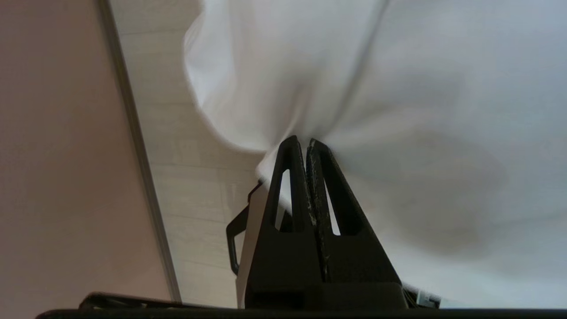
### The point at (x=57, y=181) — depth (inches)?
27.5 inches.

### Give the depth of the point at (x=129, y=100) relative to the camera. Answer in inches.
34.2 inches.

### The point at (x=46, y=201) and the point at (x=150, y=108): which of them is farther from the lens?
The point at (x=150, y=108).

### Any idea how far the point at (x=46, y=201) is from the point at (x=129, y=100) (inches)?
13.8 inches.

### Camera distance of the point at (x=148, y=218) (inches)?
39.0 inches.

### So is the point at (x=153, y=230) further from the camera than 80 inches, would you say? Yes or no?
No.

### What's the depth of the point at (x=215, y=171) in this frame (inches)?
36.1 inches.

### Based on this photo, what's the distance between the point at (x=153, y=230) and the point at (x=148, y=218) (inches)?
2.2 inches.

